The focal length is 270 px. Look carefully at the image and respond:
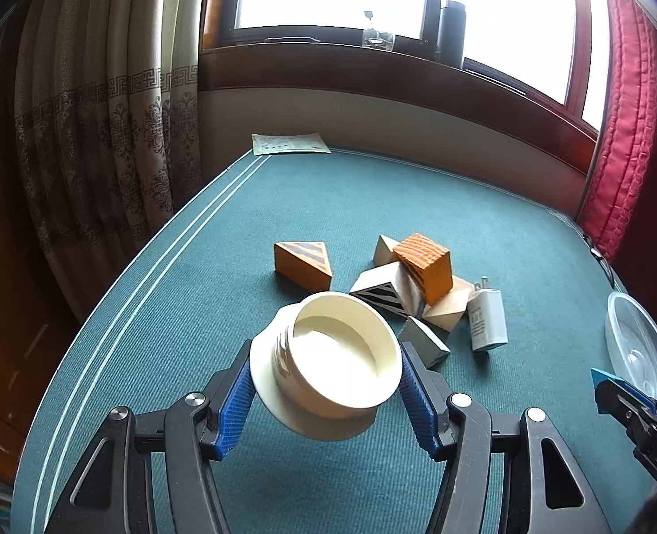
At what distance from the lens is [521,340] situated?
0.670 feet

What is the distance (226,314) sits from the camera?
197 mm

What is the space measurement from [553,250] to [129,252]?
1031mm

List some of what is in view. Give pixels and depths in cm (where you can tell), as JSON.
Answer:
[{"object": "paper sheet", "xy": [288, 144], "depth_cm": 50.3}, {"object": "cream plastic jar", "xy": [333, 362], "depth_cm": 10.6}, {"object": "white charger", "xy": [486, 320], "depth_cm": 17.9}, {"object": "red quilted cloth", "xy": [619, 141]}]

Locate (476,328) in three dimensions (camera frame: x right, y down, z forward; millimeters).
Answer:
(118, 48, 191)

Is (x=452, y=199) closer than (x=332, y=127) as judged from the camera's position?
Yes

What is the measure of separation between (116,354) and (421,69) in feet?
2.24

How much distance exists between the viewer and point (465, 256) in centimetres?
29.3

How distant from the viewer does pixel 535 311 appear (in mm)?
236

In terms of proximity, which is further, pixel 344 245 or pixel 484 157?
pixel 484 157

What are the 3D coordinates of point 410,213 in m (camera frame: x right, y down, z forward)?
(0.111, -0.073, 0.354)

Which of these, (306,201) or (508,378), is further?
(306,201)

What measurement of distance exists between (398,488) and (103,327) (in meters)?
0.24

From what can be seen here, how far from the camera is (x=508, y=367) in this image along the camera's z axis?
0.18 meters

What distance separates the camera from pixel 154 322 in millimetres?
178

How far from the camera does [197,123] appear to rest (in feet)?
1.85

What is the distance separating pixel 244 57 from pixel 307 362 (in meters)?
0.68

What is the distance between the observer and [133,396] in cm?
13.1
